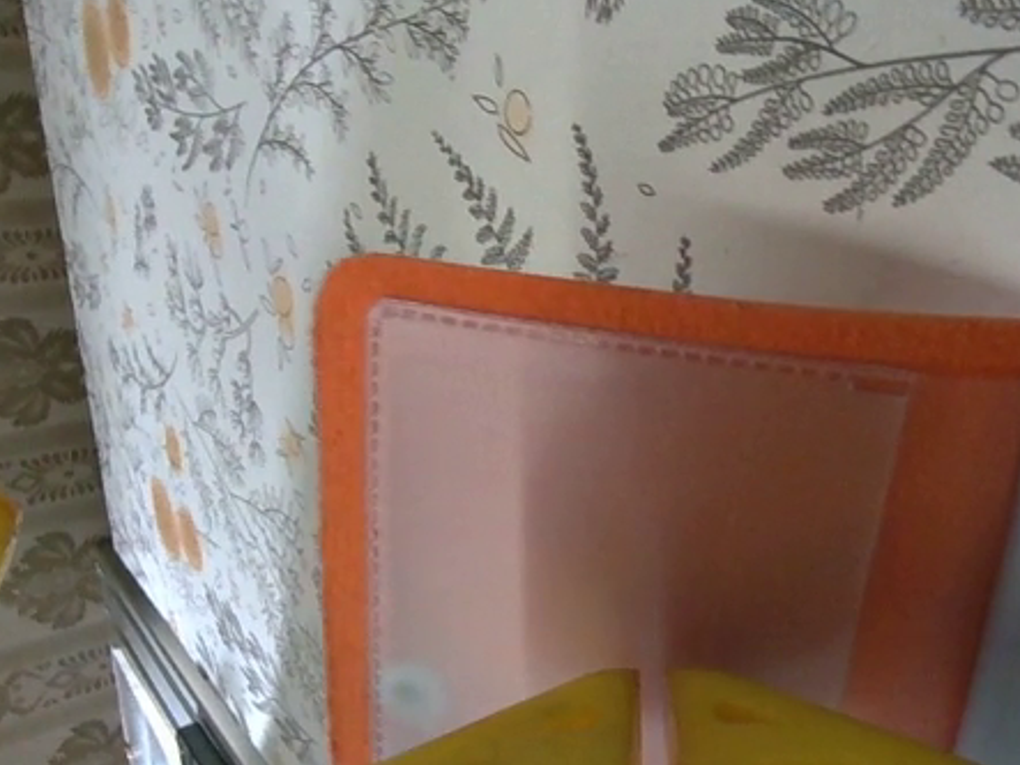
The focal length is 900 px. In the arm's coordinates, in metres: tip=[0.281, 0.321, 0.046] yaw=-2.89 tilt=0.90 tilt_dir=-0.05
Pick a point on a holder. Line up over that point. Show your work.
Holder: pixel (636, 485)
Going straight down, the gripper lands at: (750, 662)
Error right in the picture ≈ -0.010 m
Error up in the picture ≈ 0.021 m
Picture right, in the arm's axes = (cos(yaw), sin(yaw)) = (cos(-2.89), sin(-2.89)) = (-0.969, -0.249)
Picture up, in the arm's axes = (-sin(yaw), cos(yaw)) = (0.249, -0.969)
Move = error right · picture right + error up · picture up = -0.010 · (-0.969, -0.249) + 0.021 · (0.249, -0.969) = (0.015, -0.018) m
New position = tip + move = (0.281, 0.321) + (0.015, -0.018) = (0.296, 0.303) m
Length of the move = √(0.015² + (-0.018)²) = 0.023 m
Lined up before the move (within 0.02 m)? 0.023 ≥ 0.02, so no
